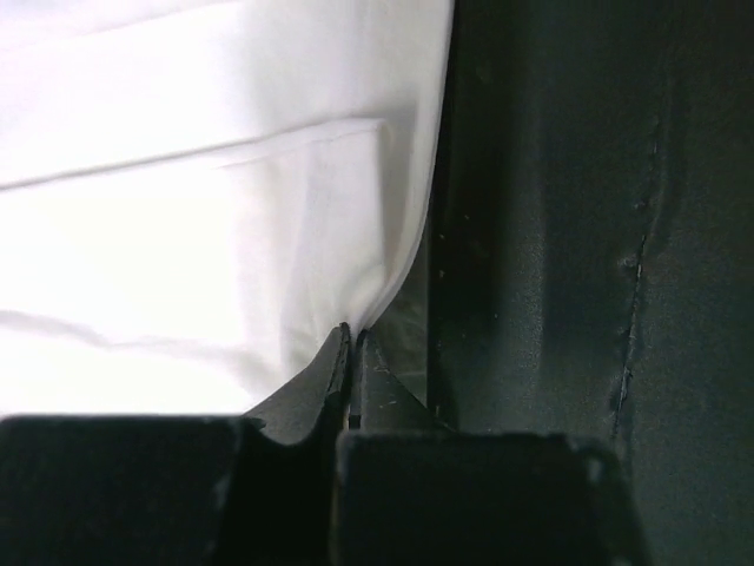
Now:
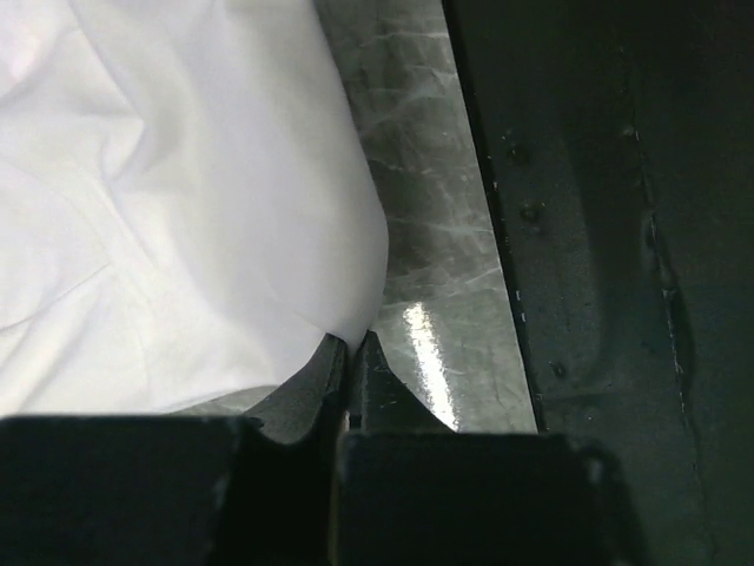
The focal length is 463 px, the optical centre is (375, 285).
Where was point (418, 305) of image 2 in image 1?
hidden
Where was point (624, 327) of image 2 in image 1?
hidden
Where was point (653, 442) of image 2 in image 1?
out of view
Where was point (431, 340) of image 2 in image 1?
hidden
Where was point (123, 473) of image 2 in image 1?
on the gripper
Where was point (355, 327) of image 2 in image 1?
moved
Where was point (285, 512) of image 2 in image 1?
on the gripper
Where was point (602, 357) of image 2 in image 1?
hidden
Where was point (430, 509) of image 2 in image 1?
on the gripper
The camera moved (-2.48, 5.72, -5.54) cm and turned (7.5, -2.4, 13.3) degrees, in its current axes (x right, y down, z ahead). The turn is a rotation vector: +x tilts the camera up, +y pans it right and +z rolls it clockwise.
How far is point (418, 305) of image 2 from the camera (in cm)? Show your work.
In image 1: hidden, so can't triangulate
Estimated depth ≈ 23.4 cm
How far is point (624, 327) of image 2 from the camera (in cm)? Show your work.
In image 1: hidden, so can't triangulate
Estimated depth ≈ 20.8 cm
